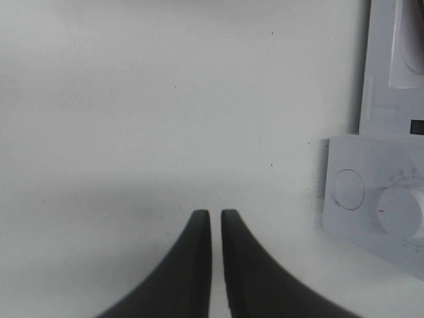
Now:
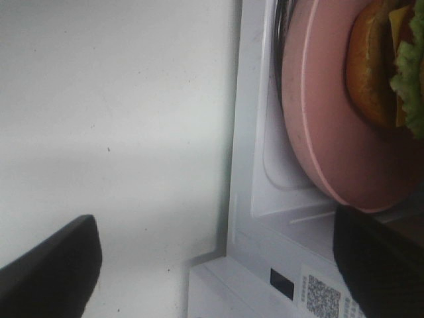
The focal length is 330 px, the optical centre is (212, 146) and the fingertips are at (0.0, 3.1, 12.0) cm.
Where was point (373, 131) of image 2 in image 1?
out of view
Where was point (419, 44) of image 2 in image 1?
out of view
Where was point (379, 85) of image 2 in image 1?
out of view
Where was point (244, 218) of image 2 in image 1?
[381, 92]
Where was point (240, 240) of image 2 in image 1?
[376, 112]
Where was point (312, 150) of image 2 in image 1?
out of view
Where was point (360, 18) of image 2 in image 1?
out of view
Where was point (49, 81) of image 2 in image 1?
out of view
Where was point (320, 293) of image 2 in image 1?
out of view
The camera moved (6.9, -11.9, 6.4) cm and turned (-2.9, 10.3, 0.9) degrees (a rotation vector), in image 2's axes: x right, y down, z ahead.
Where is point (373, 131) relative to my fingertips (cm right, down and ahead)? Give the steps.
Match in image 1: out of view, so can't triangulate
Depth ≈ 29.0 cm
Right of the camera = (x - centre x) × depth / focal length = (373 - 212) × 29.0 / 330 = 14.1 cm
Down from the camera = (y - centre y) × depth / focal length = (131 - 146) × 29.0 / 330 = -1.3 cm
From the fingertips = (right, down, depth) - fingertips = (14.1, -1.3, 29.0) - (0.0, 3.1, 12.0) = (14.1, -4.4, 17.0) cm
Would closing now pinch that exact spot? no
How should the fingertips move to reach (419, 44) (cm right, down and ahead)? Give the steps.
Match in image 1: out of view, so can't triangulate
Depth ≈ 20.8 cm
Right of the camera ≈ 12.9 cm
Down from the camera ≈ -6.4 cm
From the fingertips = (right, down, depth) - fingertips = (12.9, -6.4, 20.8) - (0.0, 3.1, 12.0) = (12.9, -9.5, 8.8) cm
Would closing now pinch that exact spot? no
